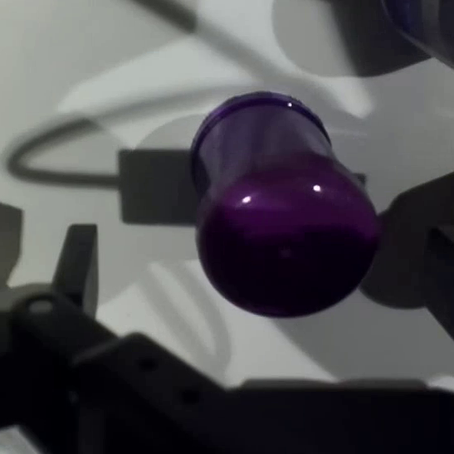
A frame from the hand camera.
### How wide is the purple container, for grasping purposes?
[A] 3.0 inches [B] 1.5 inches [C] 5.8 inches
B

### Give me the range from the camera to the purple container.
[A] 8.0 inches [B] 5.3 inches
B

